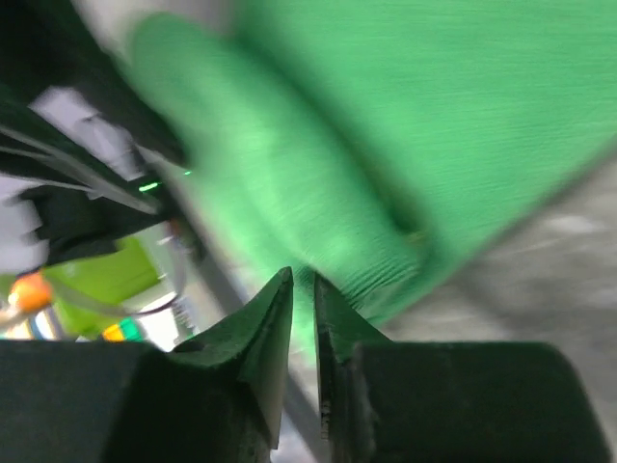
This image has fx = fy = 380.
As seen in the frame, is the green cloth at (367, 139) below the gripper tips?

No.

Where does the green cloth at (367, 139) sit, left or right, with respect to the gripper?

My answer: right.

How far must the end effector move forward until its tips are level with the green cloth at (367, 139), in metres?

0.027 metres.

